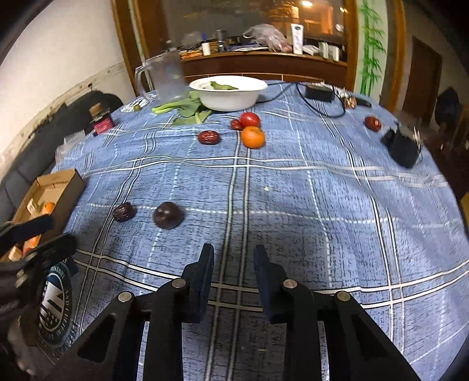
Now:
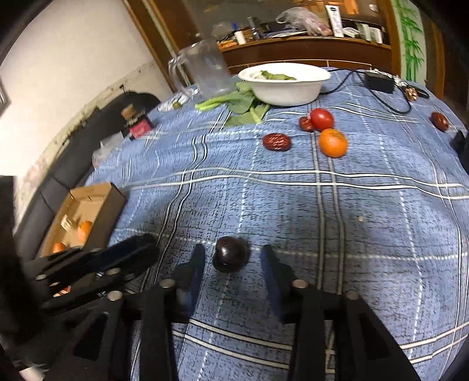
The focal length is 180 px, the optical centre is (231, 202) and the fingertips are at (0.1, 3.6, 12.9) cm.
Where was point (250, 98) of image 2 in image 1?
[197, 104]
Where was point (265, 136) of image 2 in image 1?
[200, 133]
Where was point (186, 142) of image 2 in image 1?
[140, 137]
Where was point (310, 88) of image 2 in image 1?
[247, 96]
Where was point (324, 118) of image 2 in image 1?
[251, 120]
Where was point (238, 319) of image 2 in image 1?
[165, 260]
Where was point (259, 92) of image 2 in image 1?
[205, 100]
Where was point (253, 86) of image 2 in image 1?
[200, 94]
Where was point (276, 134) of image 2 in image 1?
[209, 131]
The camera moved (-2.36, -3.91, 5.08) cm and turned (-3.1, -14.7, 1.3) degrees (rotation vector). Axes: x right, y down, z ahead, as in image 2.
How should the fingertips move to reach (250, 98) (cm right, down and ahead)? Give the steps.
Same point in image 1: (197, 104)
Lens distortion: too large to triangulate
Estimated depth ≈ 27.2 cm
Right of the camera ≈ 3.2 cm
Down from the camera ≈ -17.9 cm
Offset = (right, down, depth) - fingertips = (3.2, -17.9, 27.2) - (0.1, 3.6, 12.9) = (3.1, -21.5, 14.3) cm
Between the fingers? no
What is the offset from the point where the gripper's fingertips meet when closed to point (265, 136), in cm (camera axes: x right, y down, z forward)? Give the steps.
Same point in image 1: (200, 133)
Lens distortion: too large to triangulate
Estimated depth ≈ 19.8 cm
Right of the camera ≈ 3.9 cm
Down from the camera ≈ -7.7 cm
Offset = (right, down, depth) - fingertips = (3.9, -7.7, 19.8) - (0.1, 3.6, 12.9) = (3.8, -11.3, 6.9) cm
Between the fingers? no
